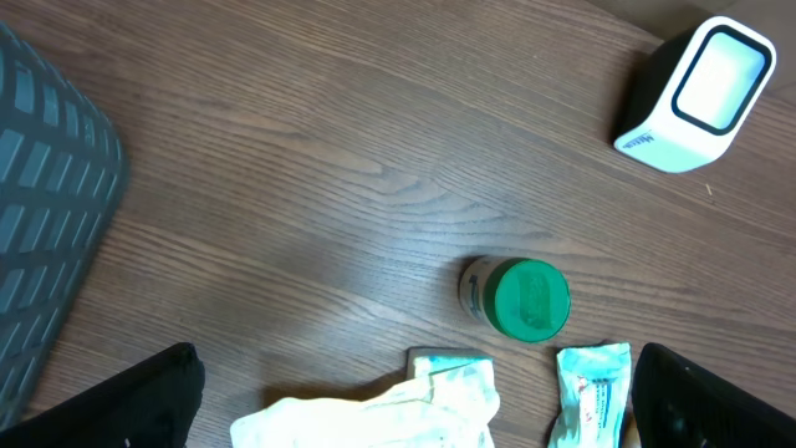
required lateral move for the grey basket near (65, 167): left
the grey basket along-axis offset from the fingertips (metres): 0.148
